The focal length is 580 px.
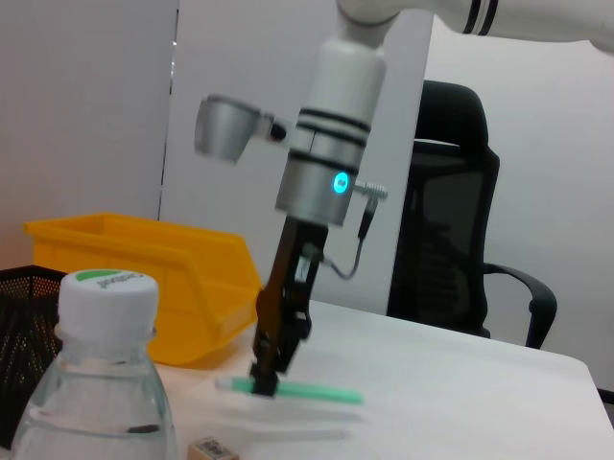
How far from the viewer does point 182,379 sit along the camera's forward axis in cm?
55.6

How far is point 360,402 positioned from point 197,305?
0.574 ft

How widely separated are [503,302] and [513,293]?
0.184 ft

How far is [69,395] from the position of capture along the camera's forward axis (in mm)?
195

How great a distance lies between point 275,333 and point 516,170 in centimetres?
221.4

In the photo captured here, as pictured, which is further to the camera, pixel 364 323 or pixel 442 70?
pixel 442 70

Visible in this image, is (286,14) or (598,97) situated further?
(598,97)

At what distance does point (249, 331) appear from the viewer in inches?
28.21

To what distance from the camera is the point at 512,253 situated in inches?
97.86

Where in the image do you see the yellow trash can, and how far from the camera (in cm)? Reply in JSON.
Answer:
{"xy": [182, 302], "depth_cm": 55.5}

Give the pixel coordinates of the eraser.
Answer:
(212, 448)

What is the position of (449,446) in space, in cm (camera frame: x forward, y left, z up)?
(49.5, -12.5, -18.0)

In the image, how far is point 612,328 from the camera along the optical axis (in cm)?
245.1

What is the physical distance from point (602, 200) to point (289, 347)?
229.8 centimetres

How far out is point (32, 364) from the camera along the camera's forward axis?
15.74 inches

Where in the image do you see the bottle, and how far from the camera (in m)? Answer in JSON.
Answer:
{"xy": [97, 402], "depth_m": 0.195}

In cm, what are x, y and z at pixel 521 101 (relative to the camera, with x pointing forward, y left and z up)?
(238.8, -89.6, 53.4)

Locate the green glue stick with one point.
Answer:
(317, 391)

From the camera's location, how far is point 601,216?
2.38 m

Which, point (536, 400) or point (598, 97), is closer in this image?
point (536, 400)

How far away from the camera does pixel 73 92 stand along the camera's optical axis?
2.296ft

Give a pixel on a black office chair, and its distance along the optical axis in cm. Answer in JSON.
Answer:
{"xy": [457, 240], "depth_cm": 186.6}
